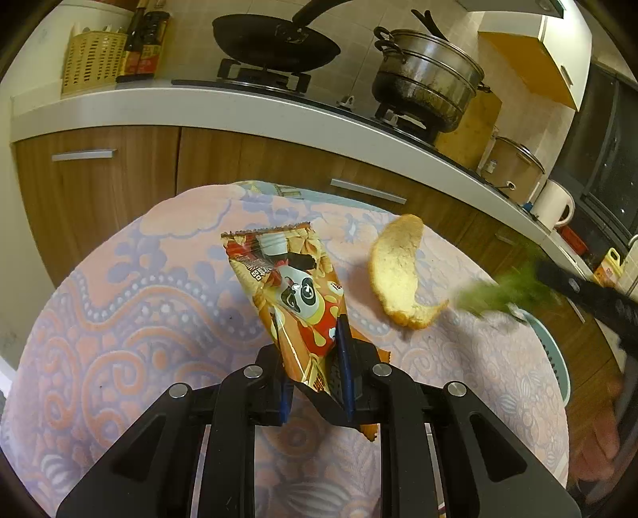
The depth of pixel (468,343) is twenty centimetres.
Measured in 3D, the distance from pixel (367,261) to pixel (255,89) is thirty-seven centimetres.
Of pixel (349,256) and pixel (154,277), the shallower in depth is pixel (154,277).
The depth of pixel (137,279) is thirteen centimetres.
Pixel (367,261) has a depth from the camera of twenty-four centimetres.
